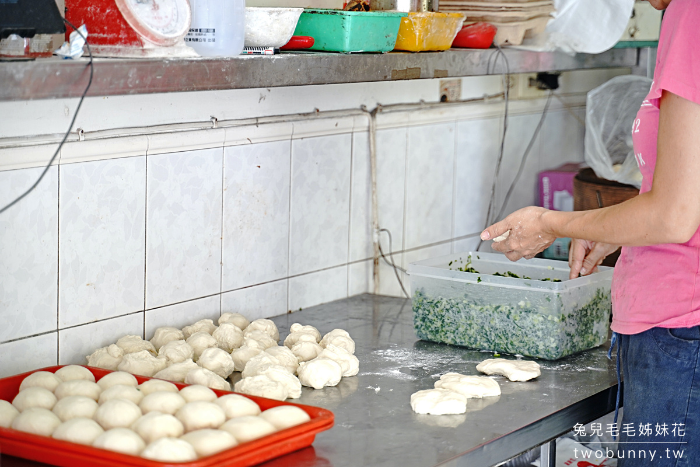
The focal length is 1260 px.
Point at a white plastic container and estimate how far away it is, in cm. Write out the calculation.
Location: (510, 305)
Edge pixels: (412, 295), (608, 314)
Size in pixels = sqrt((608 - 412)^2 + (314 - 295)^2) = 197 px
Real size: about 38.5 cm
Depth = focal length * real size / size in pixels = 1260 * 38.5 / 197 = 246.2 cm
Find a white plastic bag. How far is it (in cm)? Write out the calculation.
Location: (615, 128)
Edge pixels: (610, 178), (619, 76)
Size in pixels = sqrt((619 - 610)^2 + (178 - 76)^2) = 102 px
Real size: about 26.2 cm
Depth = focal length * real size / size in pixels = 1260 * 26.2 / 102 = 323.6 cm
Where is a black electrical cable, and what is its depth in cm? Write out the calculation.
Location: (525, 155)
Edge pixels: (498, 218), (552, 92)
Size in pixels = sqrt((552 - 498)^2 + (218 - 92)^2) = 137 px
Real size: about 38.2 cm
Depth = focal length * real size / size in pixels = 1260 * 38.2 / 137 = 351.3 cm
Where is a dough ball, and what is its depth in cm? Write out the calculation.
Location: (469, 385)
Edge pixels: (436, 381), (500, 389)
Size in pixels = sqrt((500 - 436)^2 + (389 - 381)^2) = 64 px
Real size: about 11.4 cm
Depth = focal length * real size / size in pixels = 1260 * 11.4 / 64 = 224.4 cm
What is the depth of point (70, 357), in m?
2.34
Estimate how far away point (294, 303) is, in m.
2.79
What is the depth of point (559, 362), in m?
2.43
